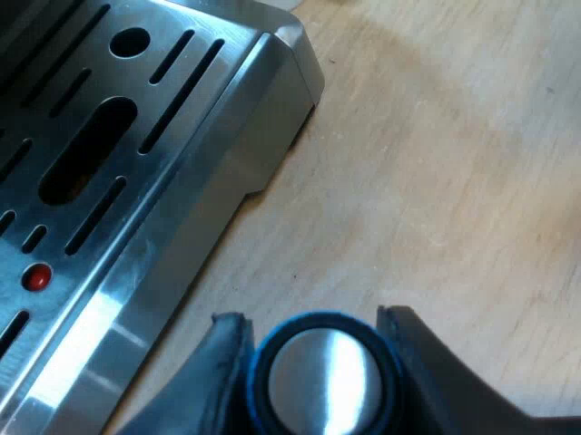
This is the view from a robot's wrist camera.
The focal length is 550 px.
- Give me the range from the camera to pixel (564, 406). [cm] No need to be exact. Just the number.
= 22
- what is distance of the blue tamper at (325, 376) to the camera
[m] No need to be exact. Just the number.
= 0.09
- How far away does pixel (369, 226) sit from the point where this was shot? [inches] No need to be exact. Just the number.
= 10
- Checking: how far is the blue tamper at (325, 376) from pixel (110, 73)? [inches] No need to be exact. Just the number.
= 8
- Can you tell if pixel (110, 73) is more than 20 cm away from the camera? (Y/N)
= Y.
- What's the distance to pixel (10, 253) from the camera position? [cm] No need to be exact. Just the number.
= 21
